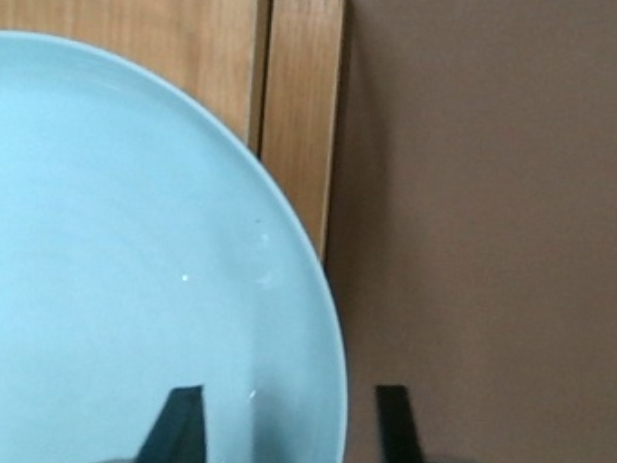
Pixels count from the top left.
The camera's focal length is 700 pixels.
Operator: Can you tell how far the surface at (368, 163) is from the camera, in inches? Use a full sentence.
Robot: The camera is separated from the surface at (368, 163) by 13.3 inches.
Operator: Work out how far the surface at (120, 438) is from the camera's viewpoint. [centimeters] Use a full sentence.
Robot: Seen from the camera, the surface at (120, 438) lies at a depth of 20.5 centimeters.
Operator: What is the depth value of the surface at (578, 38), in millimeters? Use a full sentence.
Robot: The camera sees the surface at (578, 38) at a depth of 314 millimeters.
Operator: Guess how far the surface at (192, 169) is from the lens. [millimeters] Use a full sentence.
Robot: The z-distance from the camera to the surface at (192, 169) is 182 millimeters.
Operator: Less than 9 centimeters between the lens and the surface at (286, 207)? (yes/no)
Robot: No.
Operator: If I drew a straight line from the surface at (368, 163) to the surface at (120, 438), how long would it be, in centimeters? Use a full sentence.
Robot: The vector from the surface at (368, 163) to the surface at (120, 438) has a length of 18.1 centimeters.
